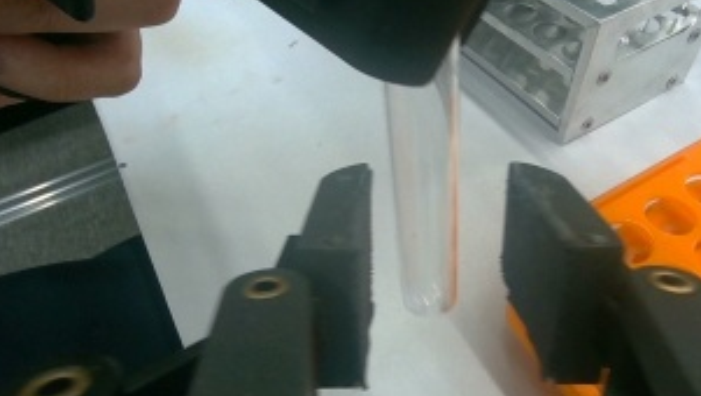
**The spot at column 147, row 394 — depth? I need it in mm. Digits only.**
65

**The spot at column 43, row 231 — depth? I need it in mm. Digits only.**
1130

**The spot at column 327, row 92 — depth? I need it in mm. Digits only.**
319

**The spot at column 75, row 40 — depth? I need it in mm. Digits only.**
141

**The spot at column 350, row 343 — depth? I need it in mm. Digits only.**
71

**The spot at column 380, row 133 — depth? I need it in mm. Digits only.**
289

